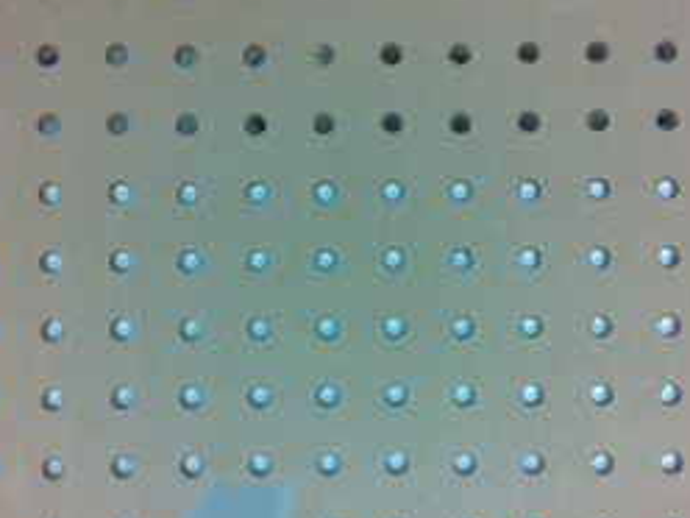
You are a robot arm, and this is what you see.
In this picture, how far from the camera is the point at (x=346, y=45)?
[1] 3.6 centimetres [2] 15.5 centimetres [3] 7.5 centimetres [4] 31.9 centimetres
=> 4
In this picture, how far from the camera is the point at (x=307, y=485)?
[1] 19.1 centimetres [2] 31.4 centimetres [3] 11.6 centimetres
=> 2
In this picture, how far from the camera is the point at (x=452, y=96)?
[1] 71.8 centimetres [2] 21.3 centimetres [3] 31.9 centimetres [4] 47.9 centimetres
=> 3
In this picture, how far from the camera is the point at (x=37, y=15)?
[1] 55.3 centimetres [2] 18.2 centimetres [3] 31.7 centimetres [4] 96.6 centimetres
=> 3
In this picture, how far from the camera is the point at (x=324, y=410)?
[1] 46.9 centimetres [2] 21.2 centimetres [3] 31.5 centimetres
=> 3
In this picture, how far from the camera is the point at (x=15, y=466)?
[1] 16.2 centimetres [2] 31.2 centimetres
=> 2
